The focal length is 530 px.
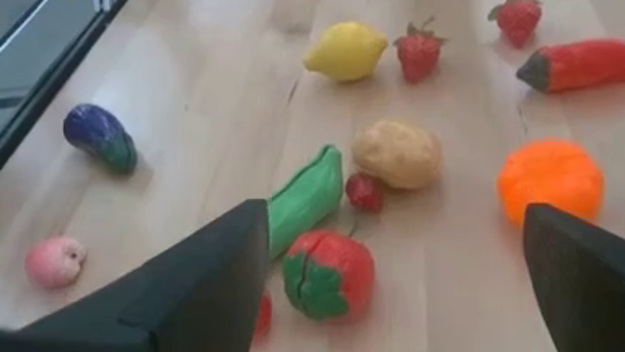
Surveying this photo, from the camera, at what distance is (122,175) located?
393mm

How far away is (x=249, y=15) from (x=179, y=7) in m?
0.10

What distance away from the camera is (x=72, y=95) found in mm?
491

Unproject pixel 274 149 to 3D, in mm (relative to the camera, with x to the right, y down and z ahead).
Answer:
(-26, -19, 374)

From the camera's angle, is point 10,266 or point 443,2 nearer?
point 10,266

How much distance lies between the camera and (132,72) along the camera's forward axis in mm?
494

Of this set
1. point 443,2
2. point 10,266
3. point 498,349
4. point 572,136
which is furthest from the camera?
point 443,2

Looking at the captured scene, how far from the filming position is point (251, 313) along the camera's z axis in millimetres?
98

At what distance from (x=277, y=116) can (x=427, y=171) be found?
0.14 metres

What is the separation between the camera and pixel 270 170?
1.184 feet

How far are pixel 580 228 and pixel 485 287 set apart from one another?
18.8 cm

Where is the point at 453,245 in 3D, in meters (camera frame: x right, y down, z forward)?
(0.078, 0.038, 0.286)

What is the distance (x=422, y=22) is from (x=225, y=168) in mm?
214

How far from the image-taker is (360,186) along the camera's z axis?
0.30m

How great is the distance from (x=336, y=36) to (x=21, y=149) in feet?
0.90

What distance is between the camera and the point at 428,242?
291mm

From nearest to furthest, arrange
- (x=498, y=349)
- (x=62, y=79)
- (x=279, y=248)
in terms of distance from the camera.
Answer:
(x=498, y=349)
(x=279, y=248)
(x=62, y=79)

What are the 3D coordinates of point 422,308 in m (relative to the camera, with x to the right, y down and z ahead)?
(0.056, 0.067, 0.266)

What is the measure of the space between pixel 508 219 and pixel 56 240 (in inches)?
10.51

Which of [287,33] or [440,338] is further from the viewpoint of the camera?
[287,33]

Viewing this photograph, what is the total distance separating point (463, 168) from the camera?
0.32 metres

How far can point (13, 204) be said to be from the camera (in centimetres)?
39.9

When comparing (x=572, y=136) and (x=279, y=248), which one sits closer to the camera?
(x=279, y=248)
